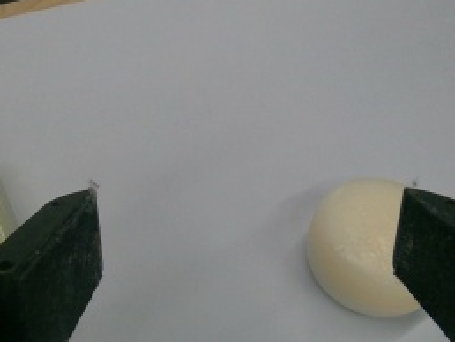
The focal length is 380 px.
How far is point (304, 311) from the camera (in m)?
0.19
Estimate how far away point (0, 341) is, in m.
0.07
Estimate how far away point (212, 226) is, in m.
0.21
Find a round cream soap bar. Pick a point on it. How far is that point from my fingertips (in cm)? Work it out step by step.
Where the fingertips would meet: at (240, 214), depth ≈ 11.4 cm
Round cream soap bar: at (355, 223), depth ≈ 17.6 cm
Ahead = object depth − fingertip depth = 17.6 − 11.4 = 6.2 cm
Right of the fingertips ≈ 5.8 cm
Down from the fingertips ≈ 0.8 cm
Total distance = √(ahead² + right² + down²) = √(6.2² + 5.8² + 0.8²) = 8.5 cm
